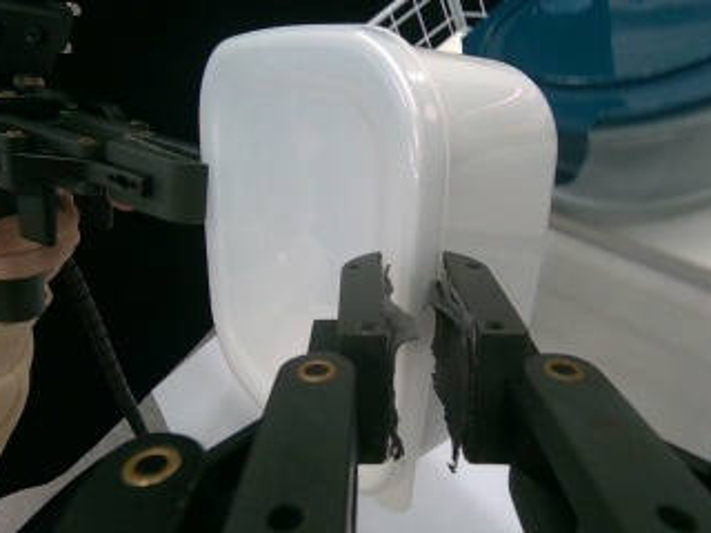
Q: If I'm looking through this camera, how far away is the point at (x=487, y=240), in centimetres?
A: about 13.8 cm
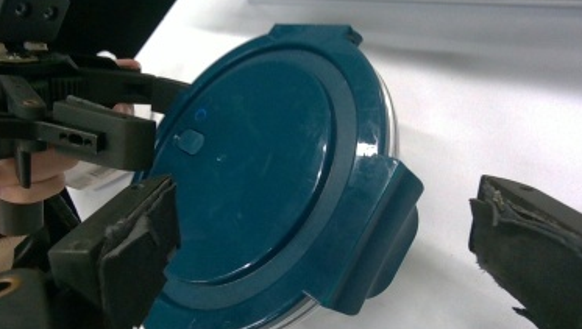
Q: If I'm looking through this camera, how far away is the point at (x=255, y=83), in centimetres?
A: about 16.2 cm
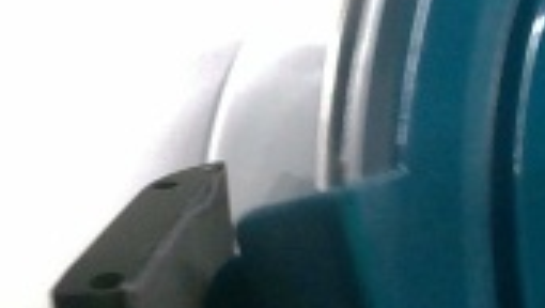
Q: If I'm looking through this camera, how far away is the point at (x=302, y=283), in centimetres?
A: about 7.5 cm
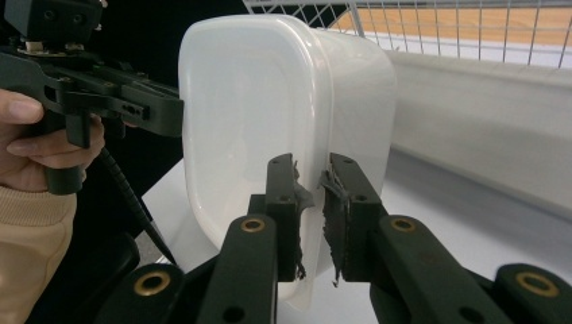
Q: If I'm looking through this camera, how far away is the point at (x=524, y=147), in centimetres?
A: about 27.5 cm
